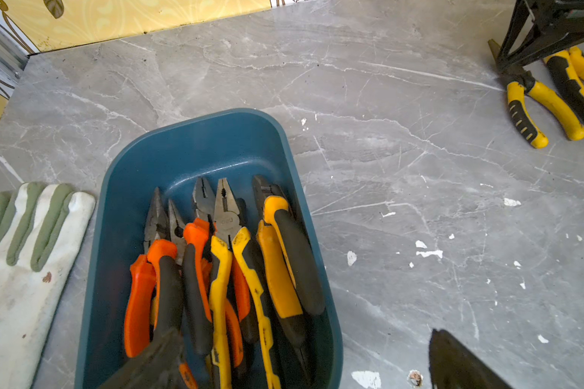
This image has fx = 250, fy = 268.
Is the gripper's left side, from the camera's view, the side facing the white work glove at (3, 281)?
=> yes
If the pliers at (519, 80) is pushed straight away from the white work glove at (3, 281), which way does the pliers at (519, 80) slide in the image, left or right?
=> right
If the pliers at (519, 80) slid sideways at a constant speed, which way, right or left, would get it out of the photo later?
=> left
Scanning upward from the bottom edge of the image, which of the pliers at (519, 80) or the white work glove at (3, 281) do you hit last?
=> the pliers
